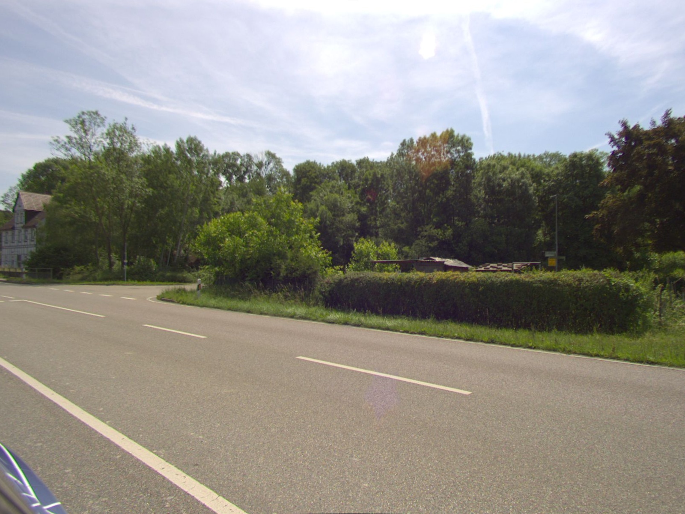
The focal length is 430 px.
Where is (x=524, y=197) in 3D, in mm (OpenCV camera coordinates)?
(21200, -6709, 49057)

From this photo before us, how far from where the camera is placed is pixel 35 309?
16140mm

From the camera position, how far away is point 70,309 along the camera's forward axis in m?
15.6

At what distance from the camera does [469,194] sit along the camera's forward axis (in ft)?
171

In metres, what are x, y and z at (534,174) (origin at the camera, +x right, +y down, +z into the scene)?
(24.22, -10.13, 53.08)

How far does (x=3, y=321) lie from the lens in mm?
12282

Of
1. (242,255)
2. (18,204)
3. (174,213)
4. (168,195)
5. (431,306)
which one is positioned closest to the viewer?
(431,306)

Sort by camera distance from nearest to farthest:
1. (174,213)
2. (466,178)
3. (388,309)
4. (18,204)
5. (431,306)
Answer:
(431,306) → (388,309) → (174,213) → (466,178) → (18,204)

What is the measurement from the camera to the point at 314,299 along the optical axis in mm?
17338

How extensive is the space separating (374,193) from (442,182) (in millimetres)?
11876

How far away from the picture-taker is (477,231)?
4713 cm

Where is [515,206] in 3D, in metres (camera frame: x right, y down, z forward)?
(20.14, -5.69, 48.98)

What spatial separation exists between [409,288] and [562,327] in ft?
15.8

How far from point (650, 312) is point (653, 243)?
95.4 feet

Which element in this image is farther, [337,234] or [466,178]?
[337,234]

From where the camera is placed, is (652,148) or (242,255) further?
(652,148)

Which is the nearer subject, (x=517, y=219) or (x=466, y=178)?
(x=466, y=178)

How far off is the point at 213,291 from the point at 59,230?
46.3 m

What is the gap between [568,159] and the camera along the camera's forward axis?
50.5 metres

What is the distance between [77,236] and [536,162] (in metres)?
65.0

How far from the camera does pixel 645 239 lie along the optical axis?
3206 cm

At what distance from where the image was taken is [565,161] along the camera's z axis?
51272mm

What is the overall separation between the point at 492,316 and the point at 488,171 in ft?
134
